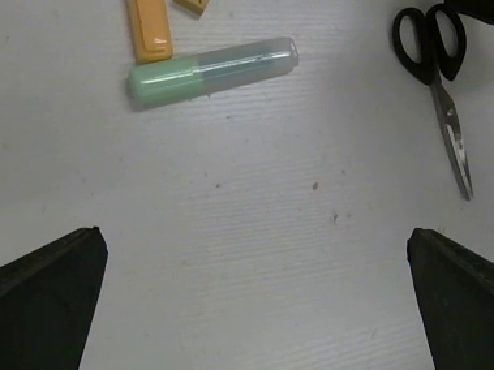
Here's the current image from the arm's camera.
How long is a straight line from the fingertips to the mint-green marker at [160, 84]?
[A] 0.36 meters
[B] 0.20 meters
B
